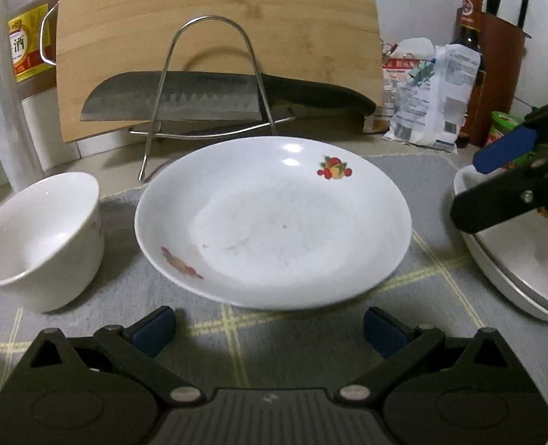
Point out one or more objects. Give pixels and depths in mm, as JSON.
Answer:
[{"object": "fruit-patterned plate", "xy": [274, 221], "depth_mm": 208}, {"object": "grey mat", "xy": [421, 291], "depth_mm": 164}, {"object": "bamboo cutting board", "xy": [212, 51], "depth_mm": 239}, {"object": "knife", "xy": [181, 97], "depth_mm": 240}]

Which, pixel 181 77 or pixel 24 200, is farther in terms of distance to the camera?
pixel 181 77

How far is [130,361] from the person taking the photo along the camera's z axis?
0.07 m

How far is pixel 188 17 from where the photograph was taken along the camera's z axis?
8.65 inches

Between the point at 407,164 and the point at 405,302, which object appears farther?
the point at 407,164

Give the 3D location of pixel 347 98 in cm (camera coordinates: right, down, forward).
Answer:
(7.4, -12.7, 26.8)

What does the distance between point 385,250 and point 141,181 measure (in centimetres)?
22.8

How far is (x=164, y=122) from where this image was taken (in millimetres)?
268

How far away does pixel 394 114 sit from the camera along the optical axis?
1.100 ft

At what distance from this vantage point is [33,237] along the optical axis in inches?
6.60

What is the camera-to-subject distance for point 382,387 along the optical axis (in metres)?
0.06

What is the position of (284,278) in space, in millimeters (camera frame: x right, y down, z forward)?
(6, 33, 168)

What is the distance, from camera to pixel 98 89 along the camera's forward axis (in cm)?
21.2

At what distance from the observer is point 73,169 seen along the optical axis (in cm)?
29.8

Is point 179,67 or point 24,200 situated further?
point 179,67

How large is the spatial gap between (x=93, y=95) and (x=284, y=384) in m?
0.28

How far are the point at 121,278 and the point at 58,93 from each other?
0.20m

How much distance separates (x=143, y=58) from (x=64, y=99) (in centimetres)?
8.9
